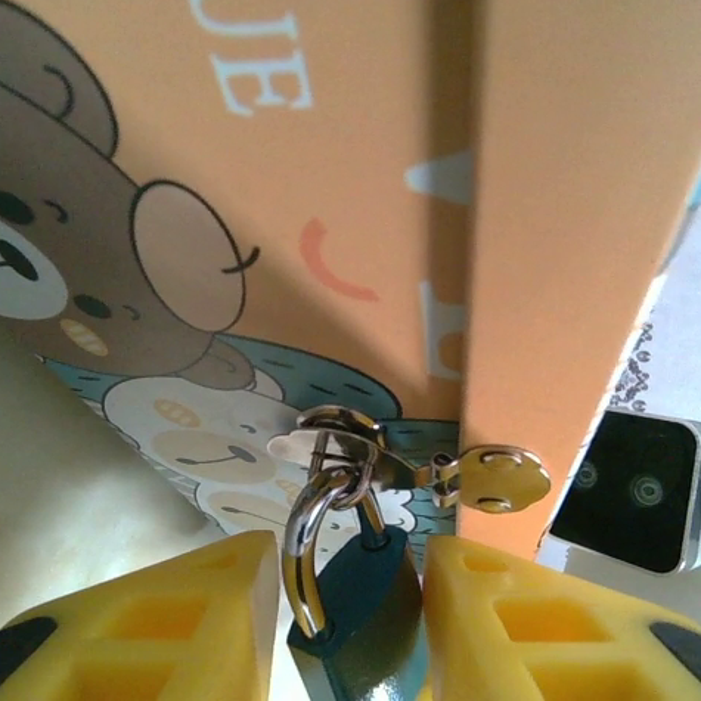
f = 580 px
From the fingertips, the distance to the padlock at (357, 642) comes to 0.013 meters.
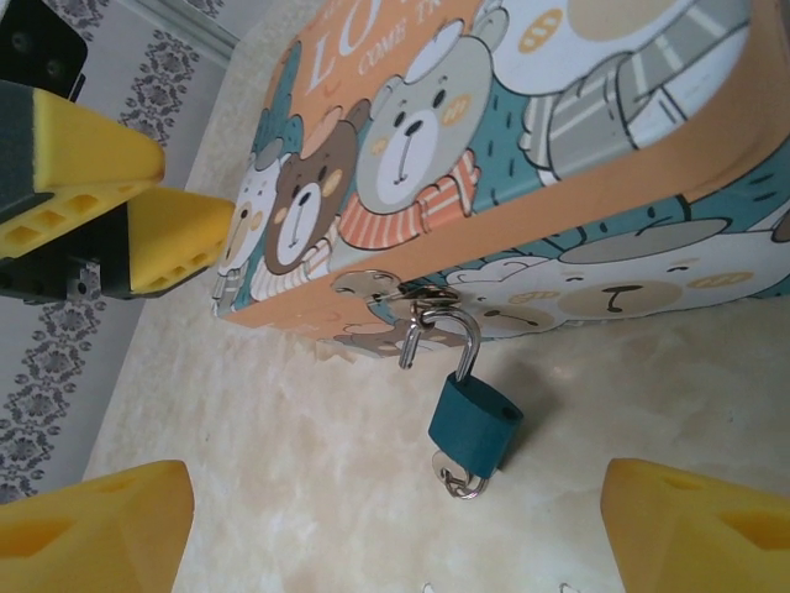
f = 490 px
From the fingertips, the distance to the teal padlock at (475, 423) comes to 0.051 meters.
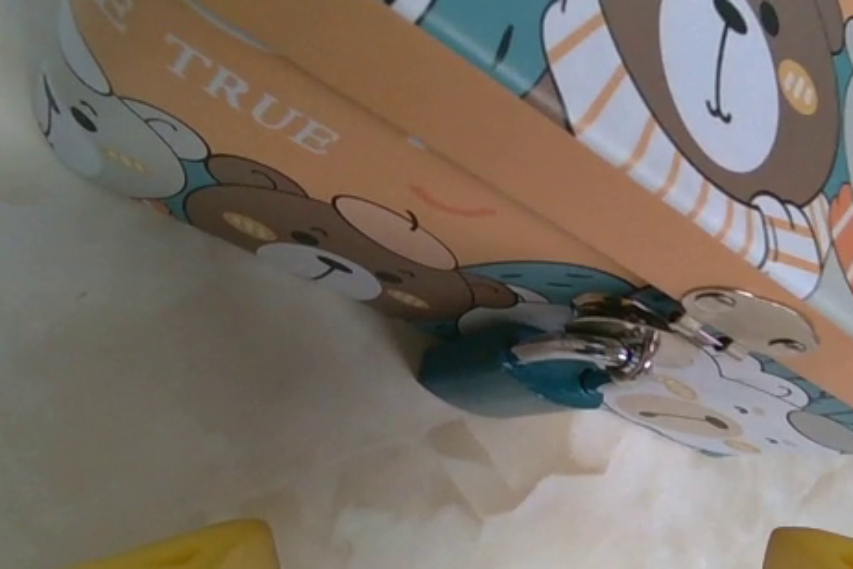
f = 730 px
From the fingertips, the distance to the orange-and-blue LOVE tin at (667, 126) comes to 0.057 meters.
